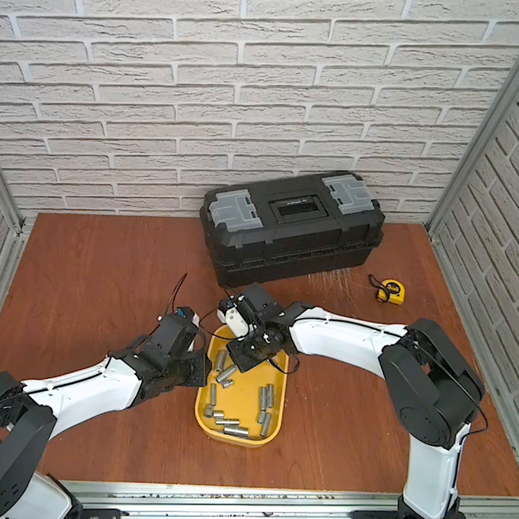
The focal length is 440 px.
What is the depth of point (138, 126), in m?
1.043
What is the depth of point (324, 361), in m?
0.967
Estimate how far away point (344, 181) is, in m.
1.085
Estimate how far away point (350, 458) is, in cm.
84.4
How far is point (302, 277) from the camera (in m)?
1.121
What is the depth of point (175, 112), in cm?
101.5
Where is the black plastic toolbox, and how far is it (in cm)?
(265, 233), 97.4 cm
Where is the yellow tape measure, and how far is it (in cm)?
(390, 290), 106.0 cm
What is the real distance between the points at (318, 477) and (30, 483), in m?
0.553
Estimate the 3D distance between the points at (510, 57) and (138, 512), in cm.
116.3
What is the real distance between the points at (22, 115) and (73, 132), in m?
0.116
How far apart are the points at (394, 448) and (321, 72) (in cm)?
78.4
